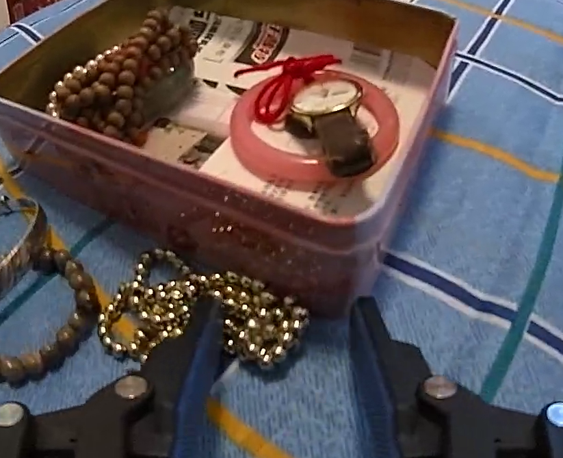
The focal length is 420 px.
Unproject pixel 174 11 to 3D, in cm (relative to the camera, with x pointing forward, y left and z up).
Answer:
(25.8, 7.5, 15.1)

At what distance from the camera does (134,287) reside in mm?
146

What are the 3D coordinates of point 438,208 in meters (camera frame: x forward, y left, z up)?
(0.162, -0.064, 0.008)

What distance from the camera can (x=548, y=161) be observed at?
0.561 feet

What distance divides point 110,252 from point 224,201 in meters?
0.069

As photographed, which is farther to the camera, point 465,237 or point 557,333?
point 465,237

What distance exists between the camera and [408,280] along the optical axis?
144 millimetres

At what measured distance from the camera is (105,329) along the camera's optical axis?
135 mm

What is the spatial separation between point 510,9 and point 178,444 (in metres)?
0.355

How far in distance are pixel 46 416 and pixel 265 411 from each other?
0.067m

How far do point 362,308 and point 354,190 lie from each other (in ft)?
0.231

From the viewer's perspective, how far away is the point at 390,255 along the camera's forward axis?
0.497 ft

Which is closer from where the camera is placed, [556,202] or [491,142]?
[556,202]

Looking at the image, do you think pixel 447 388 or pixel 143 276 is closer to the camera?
pixel 447 388

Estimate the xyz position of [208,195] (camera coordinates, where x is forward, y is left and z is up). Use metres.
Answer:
(0.119, 0.021, 0.009)

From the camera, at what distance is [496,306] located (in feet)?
0.428

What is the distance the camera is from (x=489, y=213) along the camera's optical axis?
0.513 ft

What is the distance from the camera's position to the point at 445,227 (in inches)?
6.12

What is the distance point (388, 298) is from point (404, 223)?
3.5cm

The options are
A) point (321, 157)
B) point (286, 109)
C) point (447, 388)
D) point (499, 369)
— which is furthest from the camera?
point (286, 109)

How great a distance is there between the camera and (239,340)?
12.9 centimetres

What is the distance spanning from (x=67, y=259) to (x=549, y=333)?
0.601ft

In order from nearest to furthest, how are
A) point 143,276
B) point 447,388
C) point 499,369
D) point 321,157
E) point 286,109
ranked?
1. point 447,388
2. point 499,369
3. point 143,276
4. point 321,157
5. point 286,109
